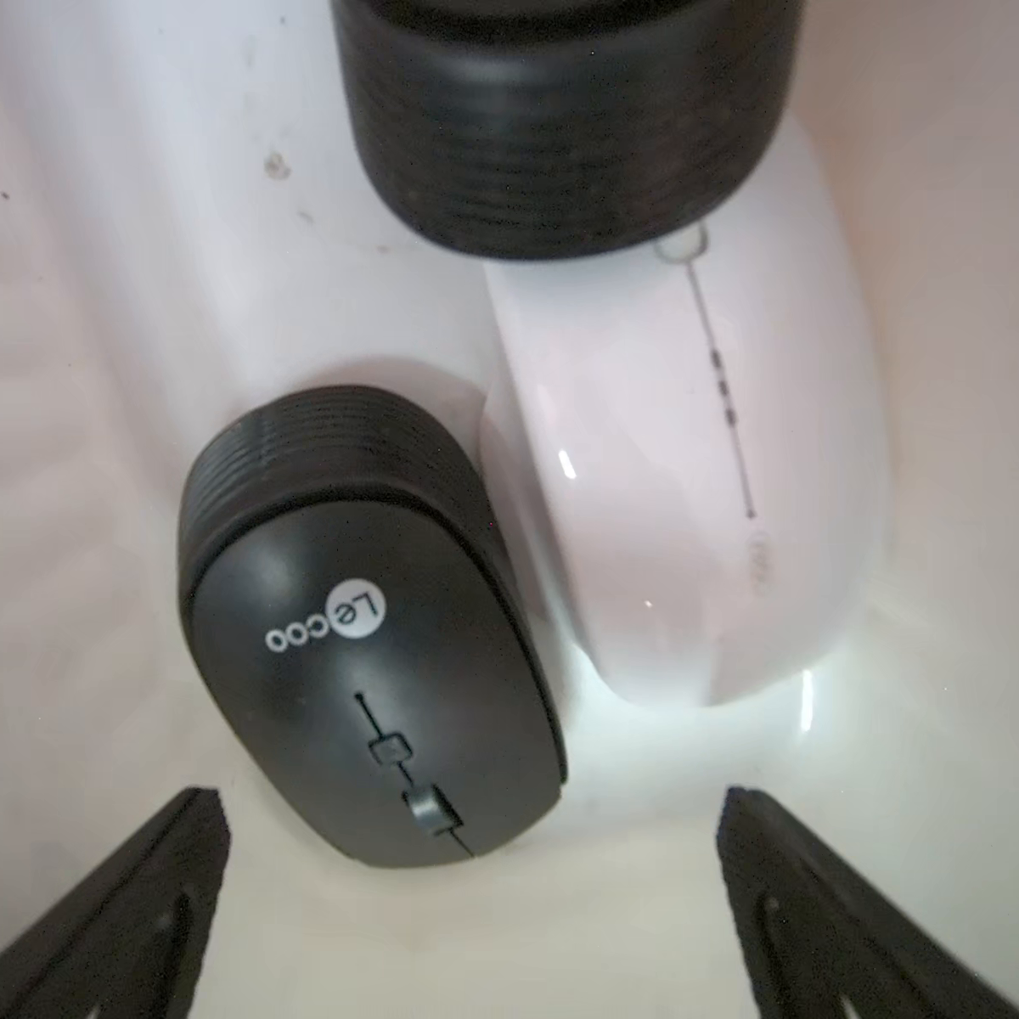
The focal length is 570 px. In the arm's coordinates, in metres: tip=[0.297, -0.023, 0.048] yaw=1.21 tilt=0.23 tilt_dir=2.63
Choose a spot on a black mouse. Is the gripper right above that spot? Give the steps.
Black mouse: at (364, 672)
Spot straight below the gripper: (467, 772)
Error right in the picture ≈ -0.017 m
Error up in the picture ≈ 0.023 m
Picture right, in the arm's axes = (cos(yaw), sin(yaw)) = (cos(1.21), sin(1.21)) = (0.353, 0.936)
Picture up, in the arm's axes = (-sin(yaw), cos(yaw)) = (-0.936, 0.353)
Move = error right * picture right + error up * picture up = -0.017 * (0.353, 0.936) + 0.023 * (-0.936, 0.353) = (-0.028, -0.008) m
Goal = tip + move = (0.297, -0.023) + (-0.028, -0.008) = (0.269, -0.031) m
Length of the move = sqrt((-0.028)^2 + (-0.008)^2) = 0.029 m
Lined up (within 0.02 m)? 0.029 >= 0.02, so no
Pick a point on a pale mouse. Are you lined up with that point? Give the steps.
Pale mouse: at (691, 493)
Spot straight below the gripper: (467, 772)
Error right in the picture ≈ 0.034 m
Error up in the picture ≈ 0.051 m
Picture right, in the arm's axes = (cos(yaw), sin(yaw)) = (cos(1.21), sin(1.21)) = (0.353, 0.936)
Picture up, in the arm's axes = (-sin(yaw), cos(yaw)) = (-0.936, 0.353)
Move = error right * picture right + error up * picture up = 0.034 * (0.353, 0.936) + 0.051 * (-0.936, 0.353) = (-0.036, 0.050) m
Goal = tip + move = (0.297, -0.023) + (-0.036, 0.050) = (0.261, 0.027) m
Length of the move = sqrt((-0.036)^2 + 0.050^2) = 0.062 m
Lined up (within 0.02 m)? 0.062 >= 0.02, so no
